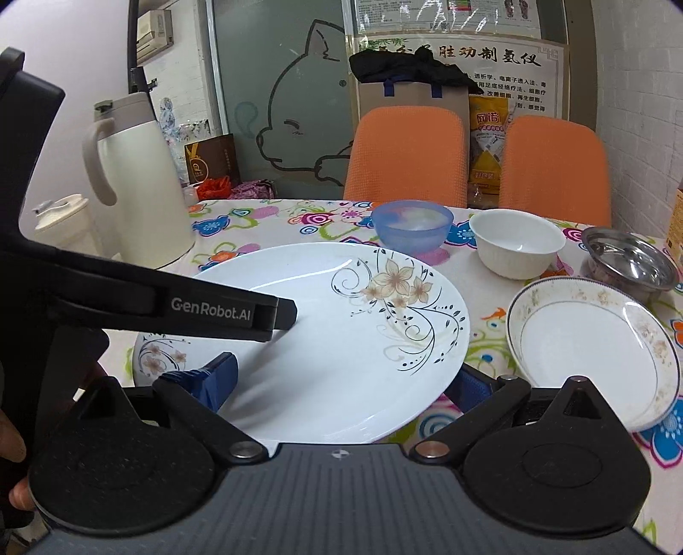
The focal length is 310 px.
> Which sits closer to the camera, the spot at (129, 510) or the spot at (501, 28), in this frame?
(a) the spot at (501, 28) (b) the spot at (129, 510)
(b)
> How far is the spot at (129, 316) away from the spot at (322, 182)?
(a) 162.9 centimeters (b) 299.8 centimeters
(a)
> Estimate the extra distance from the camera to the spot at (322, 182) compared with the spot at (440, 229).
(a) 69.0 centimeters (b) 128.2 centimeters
(b)
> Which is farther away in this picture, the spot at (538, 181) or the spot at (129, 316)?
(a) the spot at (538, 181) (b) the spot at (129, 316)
(a)
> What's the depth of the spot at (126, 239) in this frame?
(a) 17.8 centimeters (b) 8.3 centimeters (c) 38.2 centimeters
(c)
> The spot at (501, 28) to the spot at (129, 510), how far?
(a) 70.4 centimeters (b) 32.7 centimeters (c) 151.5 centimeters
(c)
